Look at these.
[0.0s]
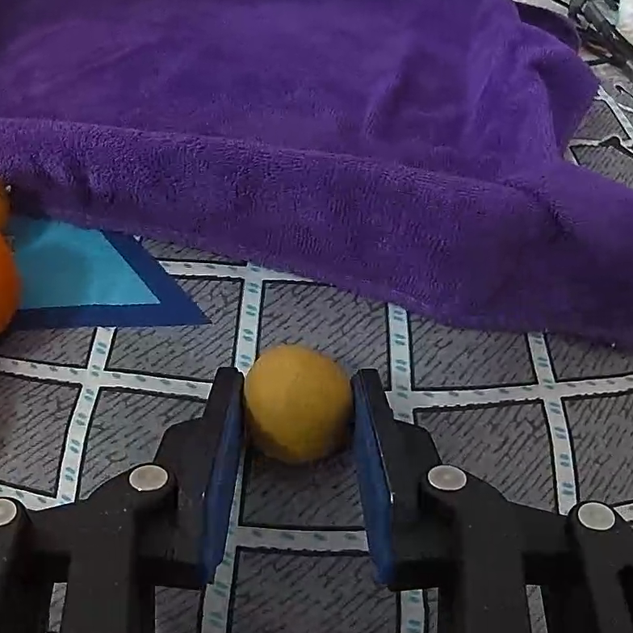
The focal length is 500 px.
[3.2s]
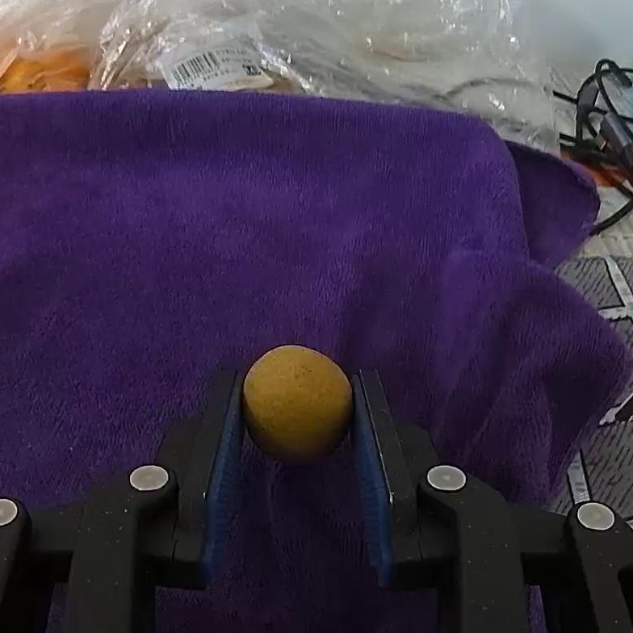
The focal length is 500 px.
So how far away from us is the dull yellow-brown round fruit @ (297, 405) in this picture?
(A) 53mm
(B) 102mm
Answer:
(B) 102mm
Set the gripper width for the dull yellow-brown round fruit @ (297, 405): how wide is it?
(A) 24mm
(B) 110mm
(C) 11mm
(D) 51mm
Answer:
(A) 24mm
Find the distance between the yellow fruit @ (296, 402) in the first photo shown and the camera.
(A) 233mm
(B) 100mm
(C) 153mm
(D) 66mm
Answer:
(B) 100mm
